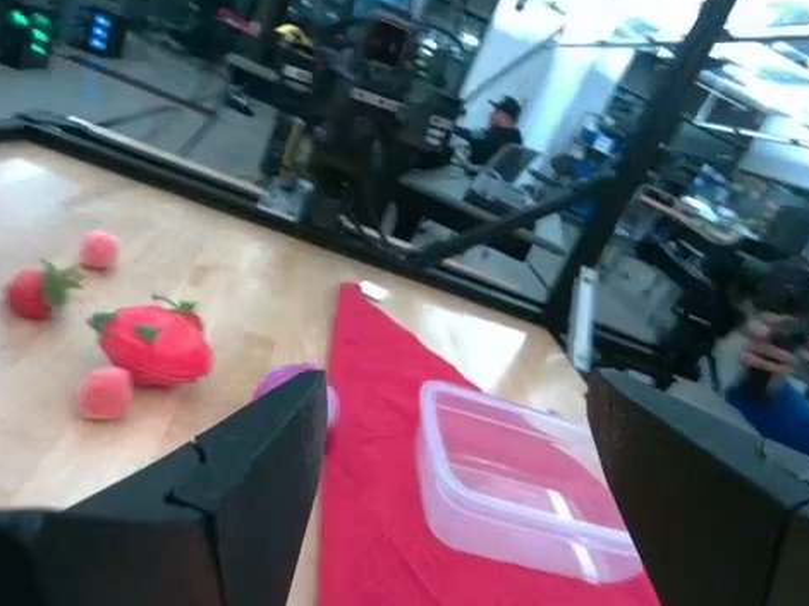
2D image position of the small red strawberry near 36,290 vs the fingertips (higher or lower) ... Higher
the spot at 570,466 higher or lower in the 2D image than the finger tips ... Lower
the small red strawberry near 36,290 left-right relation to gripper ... Left
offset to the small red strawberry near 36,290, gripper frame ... Left 0.257 m, down 0.061 m, forward 0.243 m
